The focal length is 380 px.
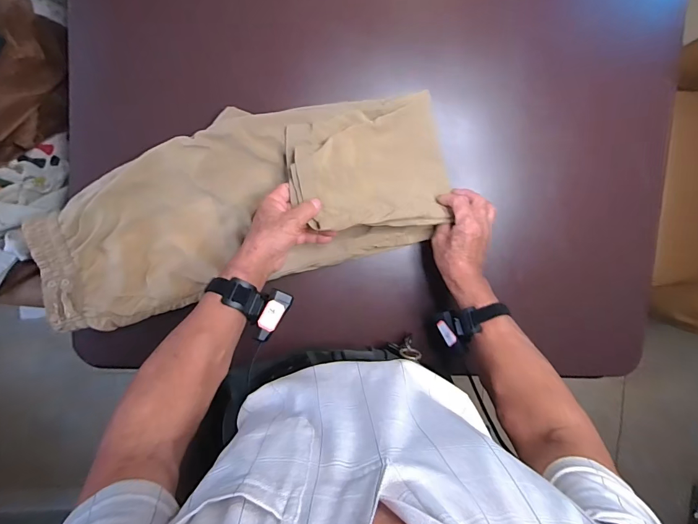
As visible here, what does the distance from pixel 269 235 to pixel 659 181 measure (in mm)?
678

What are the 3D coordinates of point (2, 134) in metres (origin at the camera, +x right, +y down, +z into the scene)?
(-0.590, -0.217, 0.656)

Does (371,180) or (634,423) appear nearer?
(371,180)

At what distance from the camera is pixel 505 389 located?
18.66 inches

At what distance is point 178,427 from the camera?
1.307ft

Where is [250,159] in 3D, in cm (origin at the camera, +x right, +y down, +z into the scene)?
(-15.1, -15.7, 59.0)

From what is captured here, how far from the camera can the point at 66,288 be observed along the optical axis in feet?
1.840

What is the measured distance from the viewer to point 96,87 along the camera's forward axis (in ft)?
1.954

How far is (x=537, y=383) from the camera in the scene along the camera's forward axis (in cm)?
45.5

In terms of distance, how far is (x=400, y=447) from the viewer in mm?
297

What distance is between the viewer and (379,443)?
0.982ft

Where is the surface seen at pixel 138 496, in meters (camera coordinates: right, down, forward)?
(-0.168, 0.187, 0.308)

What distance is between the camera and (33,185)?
28.98 inches

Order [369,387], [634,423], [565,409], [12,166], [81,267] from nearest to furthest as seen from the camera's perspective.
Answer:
[369,387], [565,409], [81,267], [12,166], [634,423]

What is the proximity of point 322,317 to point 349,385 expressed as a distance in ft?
0.813

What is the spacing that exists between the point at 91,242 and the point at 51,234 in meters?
0.050

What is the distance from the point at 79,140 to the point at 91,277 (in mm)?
222

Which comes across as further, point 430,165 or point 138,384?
point 430,165

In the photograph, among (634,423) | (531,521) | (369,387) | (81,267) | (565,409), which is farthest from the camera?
(634,423)

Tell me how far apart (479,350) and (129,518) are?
16.51 inches

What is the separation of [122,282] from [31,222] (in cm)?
14.2

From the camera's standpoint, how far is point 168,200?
57.9 centimetres

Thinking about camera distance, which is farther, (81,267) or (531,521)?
(81,267)
